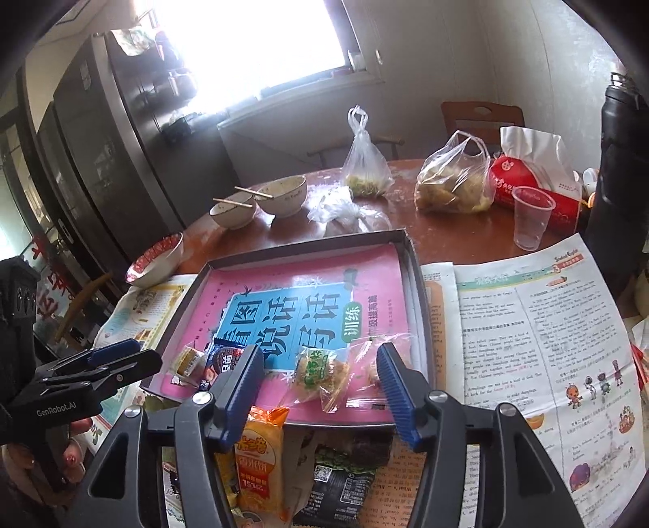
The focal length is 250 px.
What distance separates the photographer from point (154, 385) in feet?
0.774

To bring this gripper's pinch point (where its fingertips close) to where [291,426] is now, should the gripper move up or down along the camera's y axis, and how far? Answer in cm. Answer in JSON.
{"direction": "down", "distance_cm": 6.7}

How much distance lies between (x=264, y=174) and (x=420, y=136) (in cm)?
88.5

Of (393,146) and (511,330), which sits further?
(393,146)

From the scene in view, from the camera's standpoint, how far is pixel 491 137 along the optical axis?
0.767 metres

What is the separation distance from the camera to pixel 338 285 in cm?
29.3

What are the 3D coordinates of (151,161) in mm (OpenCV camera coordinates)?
(-671, -482, 722)

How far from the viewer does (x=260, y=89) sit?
3.368ft

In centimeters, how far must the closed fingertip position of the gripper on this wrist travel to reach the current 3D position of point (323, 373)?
5.8

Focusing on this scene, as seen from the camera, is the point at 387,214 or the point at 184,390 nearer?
the point at 184,390

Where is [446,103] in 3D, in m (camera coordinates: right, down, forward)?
(0.532, -0.768, 0.754)

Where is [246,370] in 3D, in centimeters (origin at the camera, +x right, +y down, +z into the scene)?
(-3.2, 3.6, 9.7)

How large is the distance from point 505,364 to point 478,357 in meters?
0.030

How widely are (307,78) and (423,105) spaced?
24.04 inches

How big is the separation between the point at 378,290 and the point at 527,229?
235 mm

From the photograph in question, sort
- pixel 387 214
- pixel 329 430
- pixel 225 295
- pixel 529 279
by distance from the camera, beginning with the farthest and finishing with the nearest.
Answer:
pixel 387 214
pixel 225 295
pixel 529 279
pixel 329 430

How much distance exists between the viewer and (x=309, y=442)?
0.594 ft

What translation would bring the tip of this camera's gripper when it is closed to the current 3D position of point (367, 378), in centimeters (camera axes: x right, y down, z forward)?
(3.3, 3.4, 4.5)

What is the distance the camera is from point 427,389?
8.2 cm

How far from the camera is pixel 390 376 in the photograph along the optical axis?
97mm

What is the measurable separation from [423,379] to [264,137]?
4.610 feet

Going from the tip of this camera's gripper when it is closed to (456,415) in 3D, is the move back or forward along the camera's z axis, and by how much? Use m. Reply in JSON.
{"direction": "back", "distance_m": 0.066}

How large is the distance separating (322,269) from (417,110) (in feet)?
3.767

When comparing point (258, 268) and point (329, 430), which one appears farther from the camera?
point (258, 268)

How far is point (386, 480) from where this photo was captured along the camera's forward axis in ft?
0.464

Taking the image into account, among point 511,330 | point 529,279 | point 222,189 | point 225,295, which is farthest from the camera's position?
point 222,189

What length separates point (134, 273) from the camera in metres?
0.468
